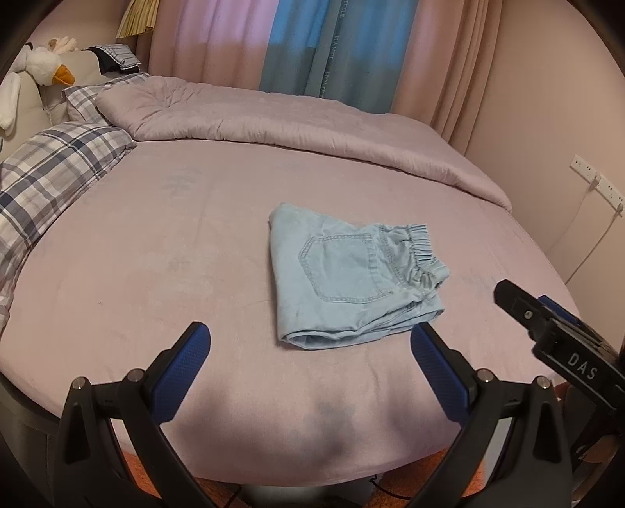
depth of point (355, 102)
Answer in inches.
48.4
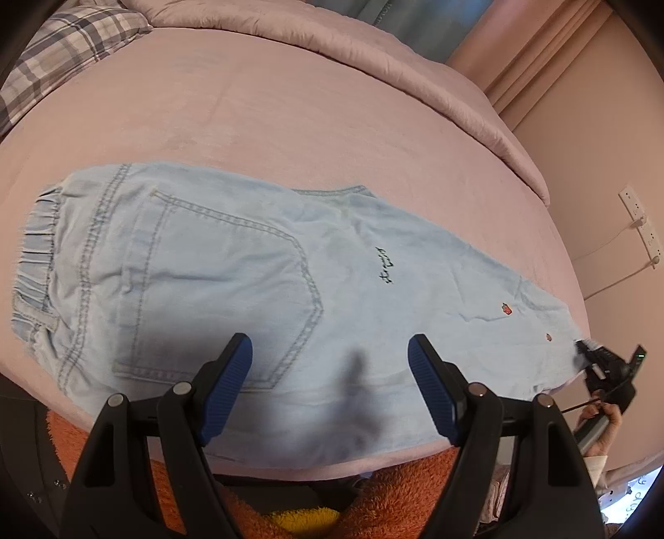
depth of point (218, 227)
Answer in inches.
5.7
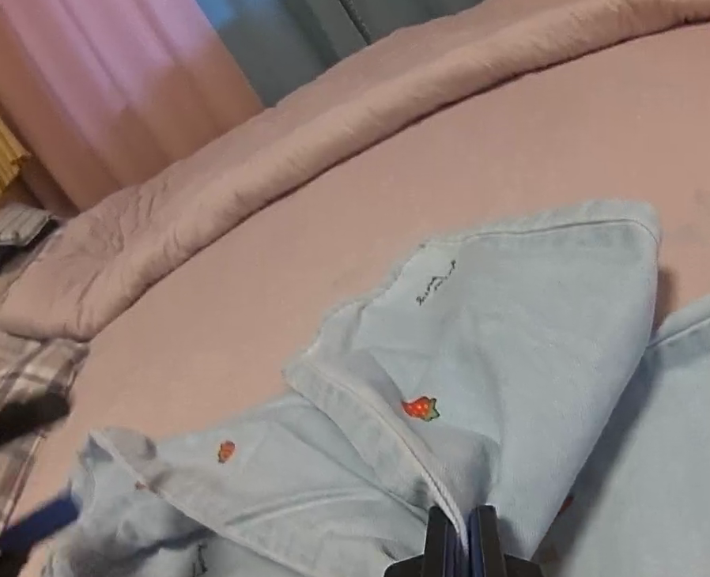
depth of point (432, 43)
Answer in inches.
36.2
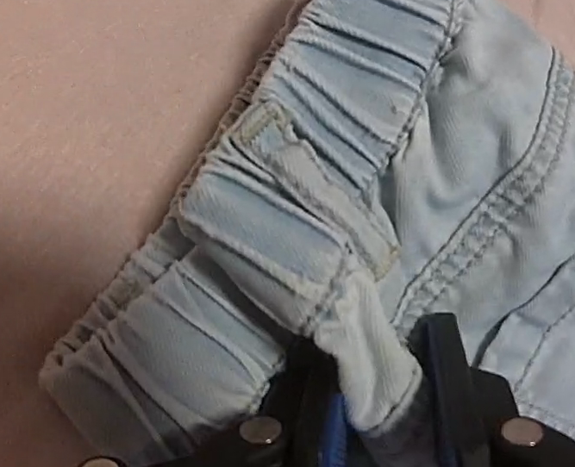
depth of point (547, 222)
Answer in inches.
5.0
